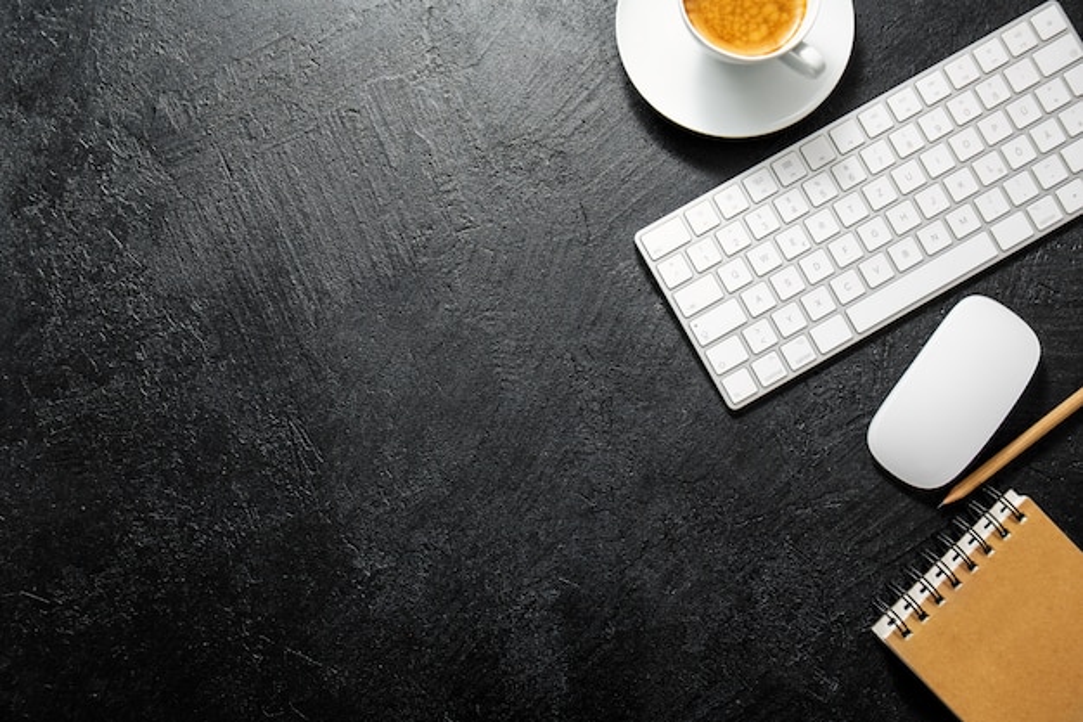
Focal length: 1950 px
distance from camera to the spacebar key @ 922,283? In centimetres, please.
Estimated at 112.1 cm.
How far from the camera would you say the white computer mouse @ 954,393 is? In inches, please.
43.3 in, roughly.
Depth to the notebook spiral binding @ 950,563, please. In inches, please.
I'd estimate 43.8 in.
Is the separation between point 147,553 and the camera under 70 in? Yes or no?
Yes
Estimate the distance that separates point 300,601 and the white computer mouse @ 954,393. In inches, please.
Around 15.7 in, point to point.
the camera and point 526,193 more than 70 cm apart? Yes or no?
Yes
